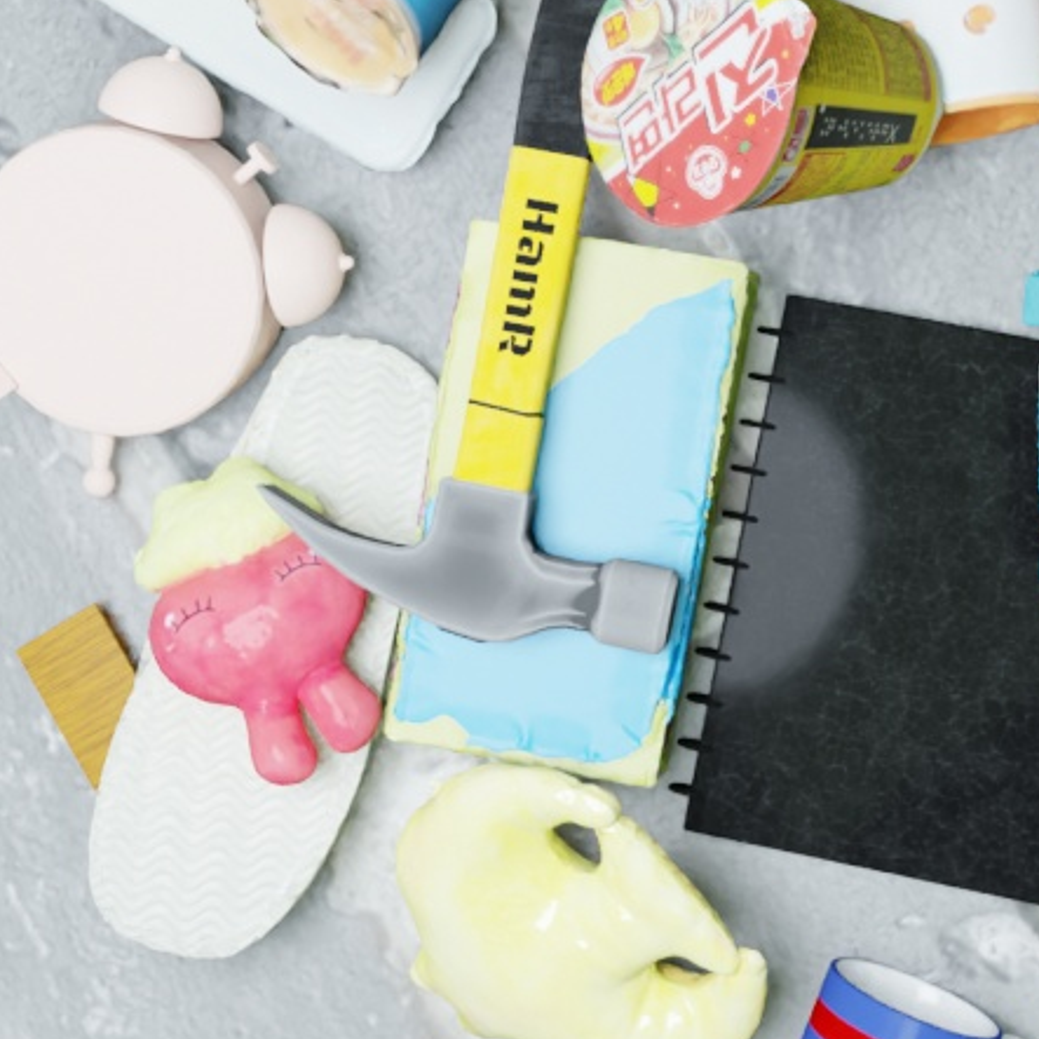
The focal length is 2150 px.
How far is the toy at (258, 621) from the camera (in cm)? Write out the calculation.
Edge pixels: (173, 487), (345, 754)
Physical size ~ 12.9 cm
Apparent size = sqrt((345 - 173)**2 + (754 - 487)**2) = 318 px
Depth = focal length * physical size / apparent size = 2150 * 12.9 / 318 = 87.2 cm
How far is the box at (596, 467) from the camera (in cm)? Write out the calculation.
Edge pixels: (610, 238), (517, 763)
Physical size ~ 22.2 cm
Apparent size = sqrt((610 - 517)**2 + (763 - 238)**2) = 533 px
Depth = focal length * physical size / apparent size = 2150 * 22.2 / 533 = 89.5 cm
